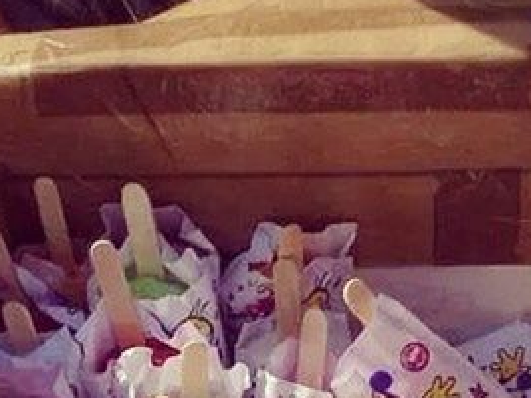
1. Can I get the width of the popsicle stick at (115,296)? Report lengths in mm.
12 mm
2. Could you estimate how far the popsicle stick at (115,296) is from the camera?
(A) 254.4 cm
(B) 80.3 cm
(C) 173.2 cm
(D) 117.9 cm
(D) 117.9 cm
